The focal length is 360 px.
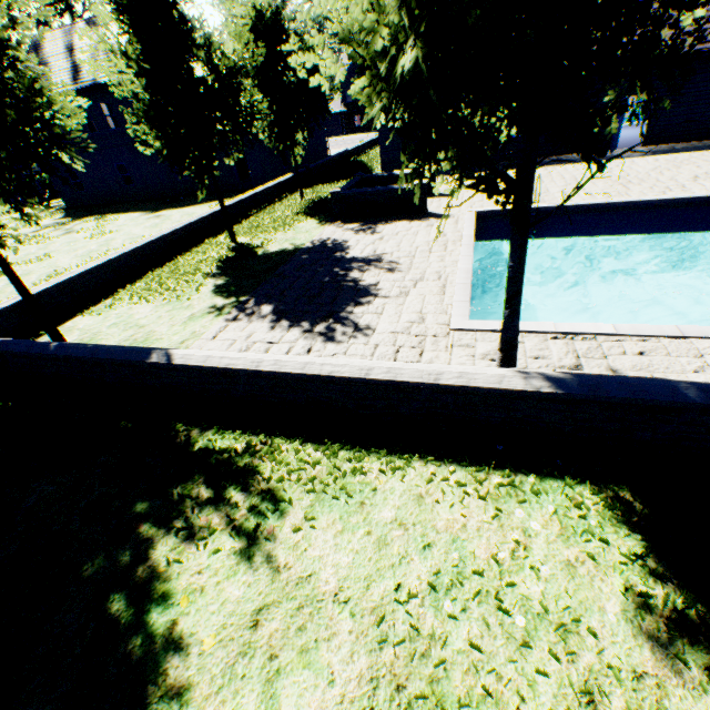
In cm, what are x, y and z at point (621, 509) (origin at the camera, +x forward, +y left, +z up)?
(333, -250, -145)

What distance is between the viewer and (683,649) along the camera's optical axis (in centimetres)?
248

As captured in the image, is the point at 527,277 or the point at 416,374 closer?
the point at 416,374

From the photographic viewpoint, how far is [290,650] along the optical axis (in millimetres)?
2818

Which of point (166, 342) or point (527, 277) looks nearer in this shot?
point (166, 342)

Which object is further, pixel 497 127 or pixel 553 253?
pixel 553 253

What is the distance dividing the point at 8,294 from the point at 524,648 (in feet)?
52.8

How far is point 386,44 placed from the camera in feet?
11.5

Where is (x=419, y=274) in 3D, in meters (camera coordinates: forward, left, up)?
(8.48, -1.55, 1.92)

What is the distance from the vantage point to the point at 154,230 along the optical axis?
55.8 feet

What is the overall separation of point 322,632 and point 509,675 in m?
1.41

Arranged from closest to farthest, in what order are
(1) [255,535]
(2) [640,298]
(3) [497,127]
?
(1) [255,535] < (3) [497,127] < (2) [640,298]

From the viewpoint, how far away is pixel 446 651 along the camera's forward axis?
2682 millimetres

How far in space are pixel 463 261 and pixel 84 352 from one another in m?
7.94

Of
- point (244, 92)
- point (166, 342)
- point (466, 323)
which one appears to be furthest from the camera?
point (244, 92)

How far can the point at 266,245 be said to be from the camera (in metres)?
12.2

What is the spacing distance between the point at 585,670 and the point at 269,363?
414 cm

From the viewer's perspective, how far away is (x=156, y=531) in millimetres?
3834

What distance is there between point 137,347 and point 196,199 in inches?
857

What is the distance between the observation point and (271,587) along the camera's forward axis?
322cm

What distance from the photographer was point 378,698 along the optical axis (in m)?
2.52

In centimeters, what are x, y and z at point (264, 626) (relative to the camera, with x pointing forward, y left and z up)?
(298, 76, -228)

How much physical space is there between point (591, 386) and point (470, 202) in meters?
11.6
